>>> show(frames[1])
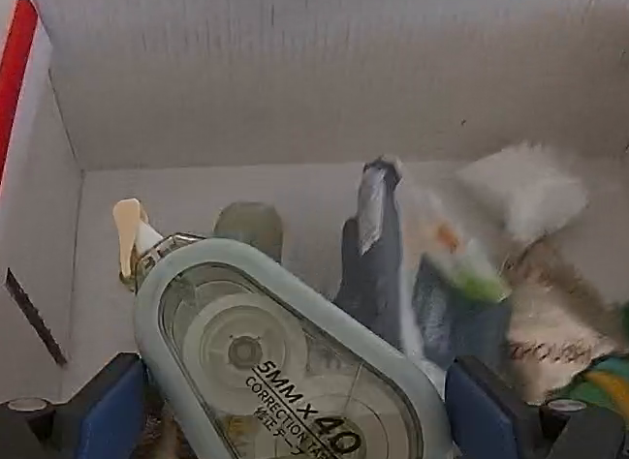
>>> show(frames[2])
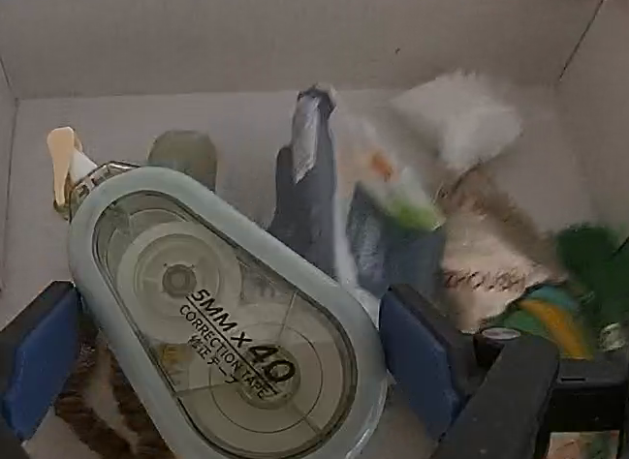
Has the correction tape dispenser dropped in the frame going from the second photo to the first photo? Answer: yes
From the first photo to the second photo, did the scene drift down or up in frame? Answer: up
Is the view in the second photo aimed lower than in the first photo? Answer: yes
